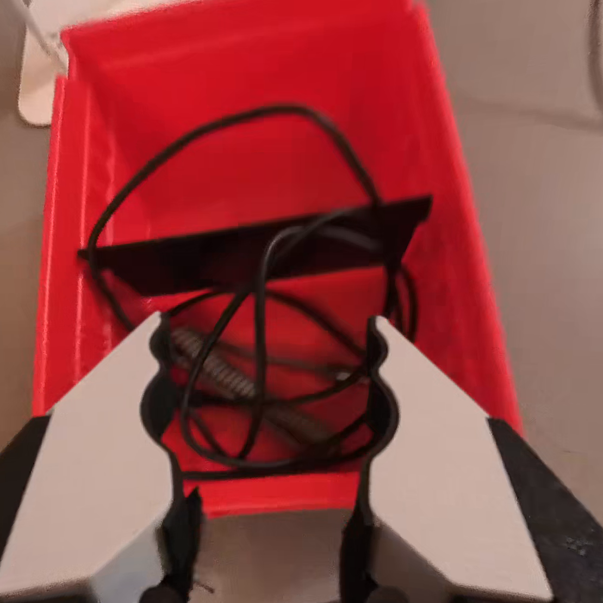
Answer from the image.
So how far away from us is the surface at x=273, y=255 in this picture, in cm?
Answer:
Estimated at 25.6 centimeters.
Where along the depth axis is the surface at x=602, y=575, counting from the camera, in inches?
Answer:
Roughly 2.4 inches.
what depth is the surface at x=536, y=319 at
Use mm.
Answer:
About 299 millimeters from the camera.
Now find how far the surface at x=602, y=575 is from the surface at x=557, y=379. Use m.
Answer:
Best guess: 0.250 meters.
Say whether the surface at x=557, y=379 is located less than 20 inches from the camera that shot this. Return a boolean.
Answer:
true
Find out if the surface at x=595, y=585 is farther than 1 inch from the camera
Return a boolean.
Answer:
true
